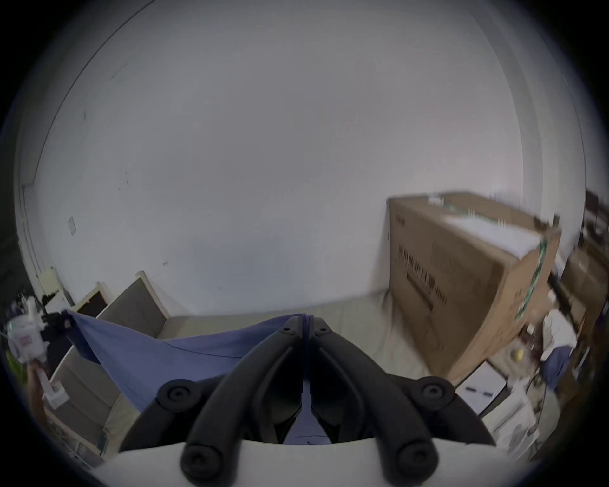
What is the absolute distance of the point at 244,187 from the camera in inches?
29.10

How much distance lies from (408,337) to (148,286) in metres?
1.569

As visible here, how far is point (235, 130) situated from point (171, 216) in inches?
21.67

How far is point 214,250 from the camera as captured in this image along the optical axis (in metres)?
0.863

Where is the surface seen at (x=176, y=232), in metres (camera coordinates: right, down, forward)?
(-0.688, -0.063, 0.819)

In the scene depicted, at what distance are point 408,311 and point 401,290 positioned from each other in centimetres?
10.4

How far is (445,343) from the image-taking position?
38.4cm

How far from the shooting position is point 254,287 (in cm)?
95.2

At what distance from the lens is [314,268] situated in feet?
2.960

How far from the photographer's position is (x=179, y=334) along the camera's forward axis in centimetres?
83.2

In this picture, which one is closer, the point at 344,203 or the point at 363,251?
the point at 344,203

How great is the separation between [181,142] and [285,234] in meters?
0.683

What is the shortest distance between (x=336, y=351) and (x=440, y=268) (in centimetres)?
52.4

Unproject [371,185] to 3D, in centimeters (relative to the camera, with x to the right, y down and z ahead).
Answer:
(29.7, -25.8, 73.9)

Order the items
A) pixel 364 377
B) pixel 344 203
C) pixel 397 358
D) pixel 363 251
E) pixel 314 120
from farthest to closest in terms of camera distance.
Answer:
pixel 363 251 → pixel 344 203 → pixel 314 120 → pixel 397 358 → pixel 364 377

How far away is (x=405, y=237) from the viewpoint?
25.14 inches

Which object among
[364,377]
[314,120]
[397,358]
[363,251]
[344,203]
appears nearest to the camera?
[364,377]

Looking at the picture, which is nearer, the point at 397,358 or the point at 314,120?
the point at 397,358

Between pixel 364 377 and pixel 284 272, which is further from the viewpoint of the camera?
pixel 284 272

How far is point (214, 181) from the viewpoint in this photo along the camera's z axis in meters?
0.723

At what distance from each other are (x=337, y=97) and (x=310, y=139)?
0.232 meters

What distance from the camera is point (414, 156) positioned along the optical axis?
2.215ft

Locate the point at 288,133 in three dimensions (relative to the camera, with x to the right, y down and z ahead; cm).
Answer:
(-6.4, -45.2, 65.1)
